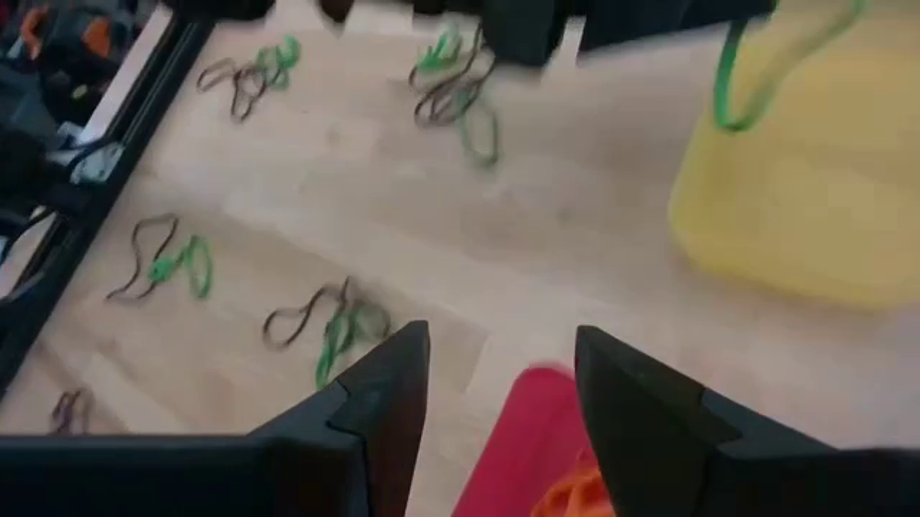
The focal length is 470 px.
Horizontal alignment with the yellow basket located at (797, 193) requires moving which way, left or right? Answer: right
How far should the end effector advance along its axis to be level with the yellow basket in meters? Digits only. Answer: 0.181
